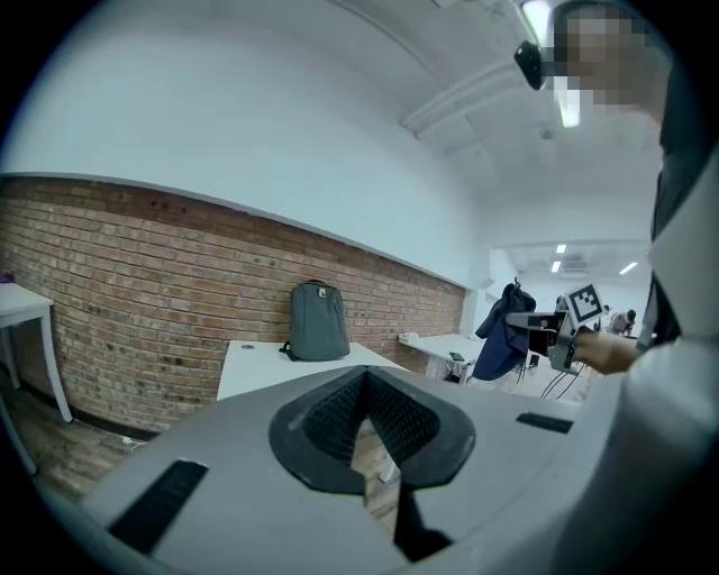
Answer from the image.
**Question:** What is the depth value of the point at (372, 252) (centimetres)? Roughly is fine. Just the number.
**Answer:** 115

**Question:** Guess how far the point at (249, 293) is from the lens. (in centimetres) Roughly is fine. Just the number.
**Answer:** 79

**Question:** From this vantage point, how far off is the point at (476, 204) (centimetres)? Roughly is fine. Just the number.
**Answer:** 221

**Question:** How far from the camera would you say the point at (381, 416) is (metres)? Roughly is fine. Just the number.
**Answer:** 0.09

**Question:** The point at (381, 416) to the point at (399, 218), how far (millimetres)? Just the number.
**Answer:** 1260

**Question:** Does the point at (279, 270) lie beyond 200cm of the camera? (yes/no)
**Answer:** No

